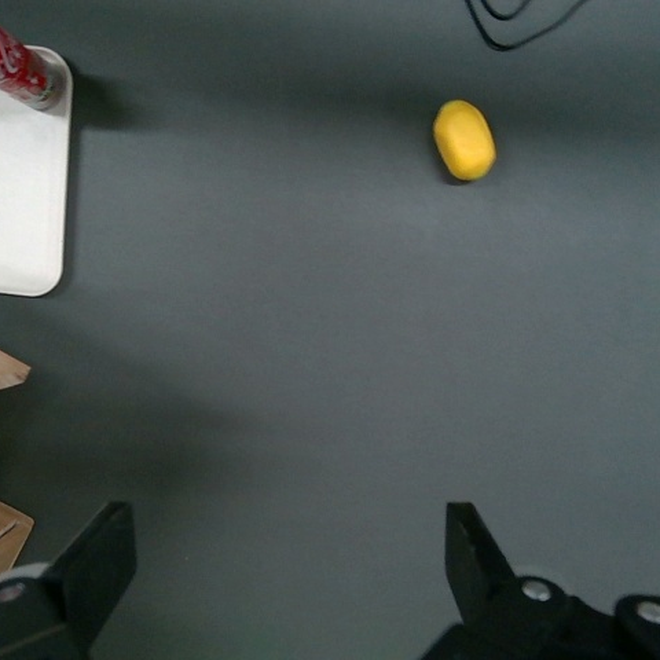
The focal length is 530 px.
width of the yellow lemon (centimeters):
5.3
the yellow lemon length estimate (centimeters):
8.4
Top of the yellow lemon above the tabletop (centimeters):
4.7
